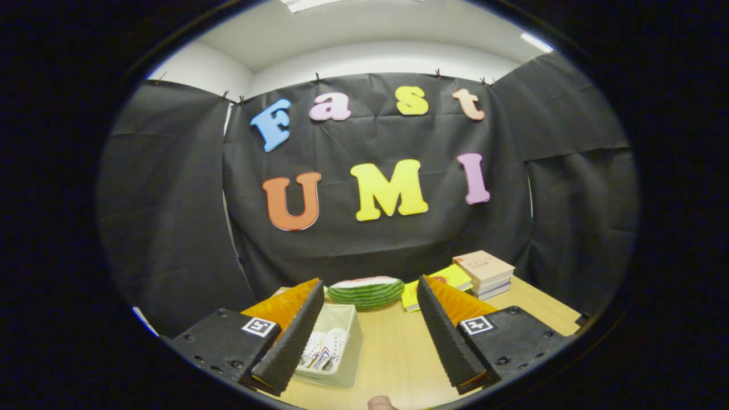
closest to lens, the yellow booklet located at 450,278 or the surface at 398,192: the yellow booklet located at 450,278
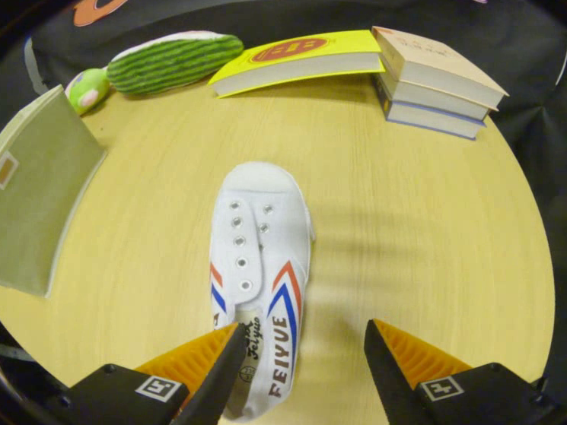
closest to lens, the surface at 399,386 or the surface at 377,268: the surface at 399,386
